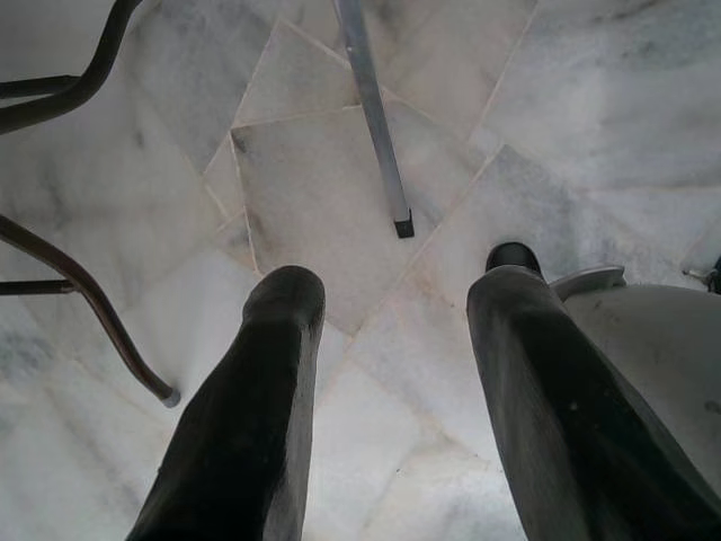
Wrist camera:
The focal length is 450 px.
### What's the z-distance of the point at column 534, row 111 from the camera?
It's 22.3 in away.

### Which has more distance from the camera: the point at column 340, row 158 or the point at column 81, row 491?
Probably the point at column 81, row 491.

### Estimate, in the real 3D scene, the distance from the point at column 437, row 167 to the point at column 172, row 262.
I'd say 15.7 in.

### What distance is there between the point at column 68, row 337 and the point at column 81, row 491?
roughly 10.0 in

